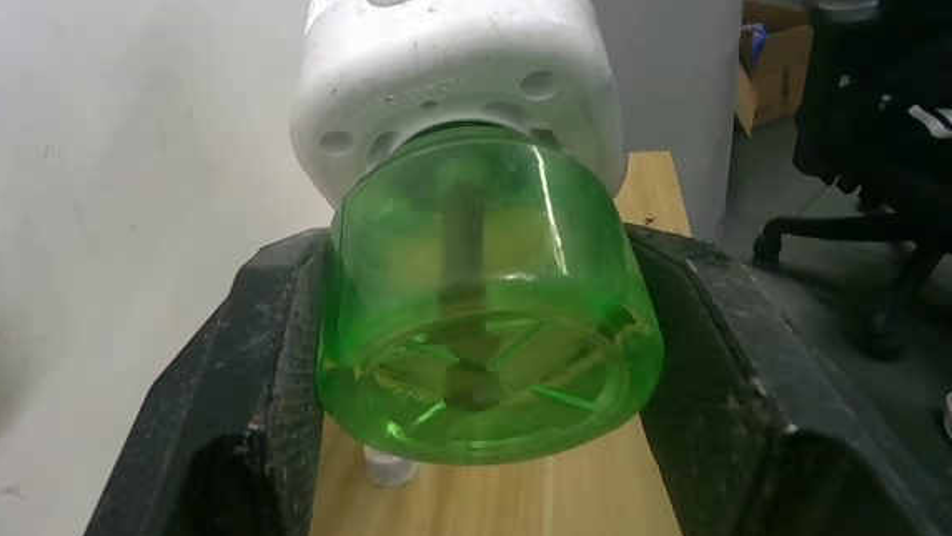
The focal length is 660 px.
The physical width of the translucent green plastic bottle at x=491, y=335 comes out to 3.9 centimetres.
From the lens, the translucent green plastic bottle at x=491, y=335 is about 7.5 centimetres away.
